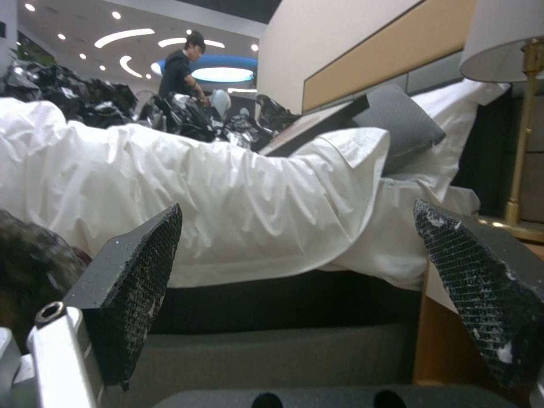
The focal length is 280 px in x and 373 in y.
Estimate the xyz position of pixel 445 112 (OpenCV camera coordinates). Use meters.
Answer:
(0.576, -0.229, 0.905)

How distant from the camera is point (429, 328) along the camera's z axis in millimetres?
795

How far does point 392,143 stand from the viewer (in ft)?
2.707

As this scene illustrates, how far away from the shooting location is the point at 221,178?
25.21 inches

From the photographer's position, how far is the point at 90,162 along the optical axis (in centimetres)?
56.1

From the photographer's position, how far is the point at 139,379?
690 mm

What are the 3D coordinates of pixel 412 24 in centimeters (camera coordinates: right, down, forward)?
(70.5, -67.6, 136.3)

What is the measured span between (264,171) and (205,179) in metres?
0.144

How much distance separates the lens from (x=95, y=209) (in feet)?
1.759

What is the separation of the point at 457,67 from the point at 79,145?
1.329 m

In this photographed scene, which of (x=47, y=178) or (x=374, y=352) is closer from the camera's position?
(x=47, y=178)

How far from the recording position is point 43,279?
0.868 feet

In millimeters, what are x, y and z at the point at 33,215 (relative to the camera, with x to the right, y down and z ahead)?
(-476, 18, 538)

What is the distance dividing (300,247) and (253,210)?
0.438 feet

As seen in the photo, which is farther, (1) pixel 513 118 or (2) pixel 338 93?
(2) pixel 338 93

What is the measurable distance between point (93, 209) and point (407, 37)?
148.7 centimetres

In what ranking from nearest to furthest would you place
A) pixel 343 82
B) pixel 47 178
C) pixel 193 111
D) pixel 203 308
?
1. pixel 47 178
2. pixel 203 308
3. pixel 193 111
4. pixel 343 82

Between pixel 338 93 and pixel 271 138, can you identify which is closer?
pixel 271 138

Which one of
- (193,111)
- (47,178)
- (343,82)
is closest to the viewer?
(47,178)

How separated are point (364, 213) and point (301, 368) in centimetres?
41.3

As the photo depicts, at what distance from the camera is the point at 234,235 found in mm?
637

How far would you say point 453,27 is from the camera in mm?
1154

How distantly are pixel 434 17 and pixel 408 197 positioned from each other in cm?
85.6
